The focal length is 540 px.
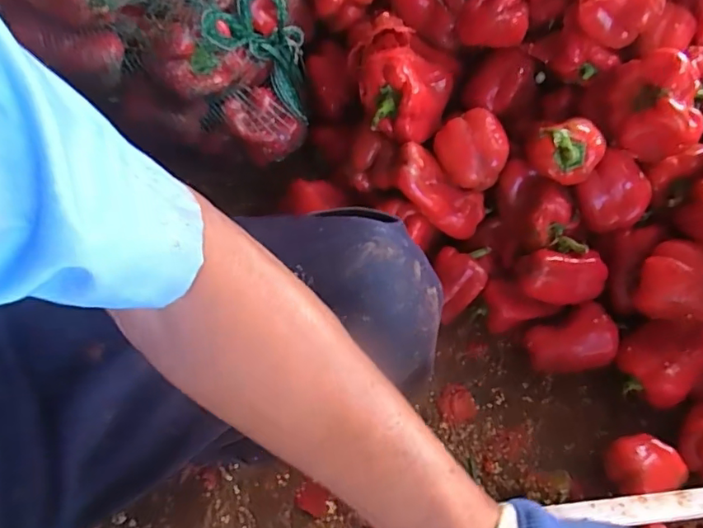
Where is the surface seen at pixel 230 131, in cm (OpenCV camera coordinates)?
(-15.9, -17.6, 76.0)

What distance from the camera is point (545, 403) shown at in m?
0.66

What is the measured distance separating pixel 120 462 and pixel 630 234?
1.925 ft

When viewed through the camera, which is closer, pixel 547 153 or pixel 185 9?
pixel 547 153

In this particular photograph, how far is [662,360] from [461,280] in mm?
251

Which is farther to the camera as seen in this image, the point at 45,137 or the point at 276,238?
the point at 276,238

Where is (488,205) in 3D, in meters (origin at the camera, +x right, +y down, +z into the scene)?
(0.181, -0.075, 0.700)

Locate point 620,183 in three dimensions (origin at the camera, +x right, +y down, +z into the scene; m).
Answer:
(0.323, -0.096, 0.627)

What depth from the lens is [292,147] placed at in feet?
2.49

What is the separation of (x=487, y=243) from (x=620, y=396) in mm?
254

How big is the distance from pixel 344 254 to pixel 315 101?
0.51m

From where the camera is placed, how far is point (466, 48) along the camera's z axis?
726 mm

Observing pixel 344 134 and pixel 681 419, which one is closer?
pixel 681 419

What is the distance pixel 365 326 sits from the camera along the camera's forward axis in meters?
0.31

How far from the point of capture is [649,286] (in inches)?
23.40

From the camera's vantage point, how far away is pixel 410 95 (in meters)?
0.63

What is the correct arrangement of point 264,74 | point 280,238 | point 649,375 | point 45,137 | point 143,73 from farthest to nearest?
point 264,74 > point 143,73 > point 649,375 > point 280,238 > point 45,137

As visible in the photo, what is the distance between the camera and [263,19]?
0.74m

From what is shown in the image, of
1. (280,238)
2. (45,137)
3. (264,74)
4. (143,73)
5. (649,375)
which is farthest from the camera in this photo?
(264,74)

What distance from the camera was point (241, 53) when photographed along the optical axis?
2.346 feet

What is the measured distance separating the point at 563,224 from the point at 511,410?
0.785 feet

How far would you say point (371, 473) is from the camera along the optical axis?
250 mm

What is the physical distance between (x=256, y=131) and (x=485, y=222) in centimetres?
32.2
